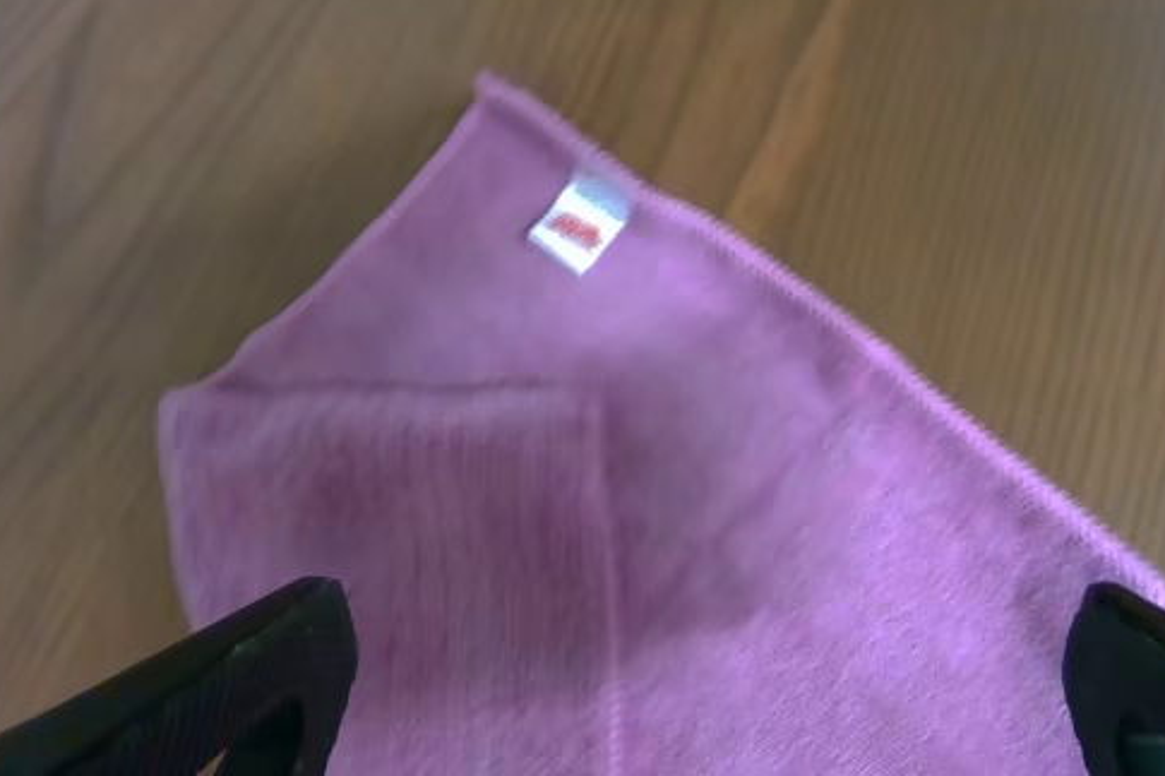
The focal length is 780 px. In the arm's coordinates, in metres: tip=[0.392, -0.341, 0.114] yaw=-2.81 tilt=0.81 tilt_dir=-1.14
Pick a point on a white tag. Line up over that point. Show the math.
White tag: pixel (577, 231)
Where the gripper would land: (746, 623)
Error right in the picture ≈ -0.052 m
Error up in the picture ≈ 0.116 m
Picture right, in the arm's axes = (cos(yaw), sin(yaw)) = (cos(-2.81), sin(-2.81)) = (-0.946, -0.326)
Picture up, in the arm's axes = (-sin(yaw), cos(yaw)) = (0.326, -0.946)
Move = error right * picture right + error up * picture up = -0.052 * (-0.946, -0.326) + 0.116 * (0.326, -0.946) = (0.087, -0.093) m
New position = tip + move = (0.392, -0.341) + (0.087, -0.093) = (0.479, -0.434) m
Length of the move = sqrt(0.087^2 + (-0.093)^2) = 0.127 m
Lined up already (within 0.02 m)? 0.127 >= 0.02, so no
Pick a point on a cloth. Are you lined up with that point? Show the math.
Cloth: pixel (700, 558)
Where the gripper would land: (746, 623)
Error right in the picture ≈ -0.012 m
Error up in the picture ≈ 0.016 m
Picture right, in the arm's axes = (cos(yaw), sin(yaw)) = (cos(-2.81), sin(-2.81)) = (-0.946, -0.326)
Picture up, in the arm's axes = (-sin(yaw), cos(yaw)) = (0.326, -0.946)
Move = error right * picture right + error up * picture up = -0.012 * (-0.946, -0.326) + 0.016 * (0.326, -0.946) = (0.017, -0.011) m
New position = tip + move = (0.392, -0.341) + (0.017, -0.011) = (0.409, -0.352) m
Length of the move = sqrt(0.017^2 + (-0.011)^2) = 0.02025 m
Lined up (within 0.02 m)? 0.02025 >= 0.02, so no
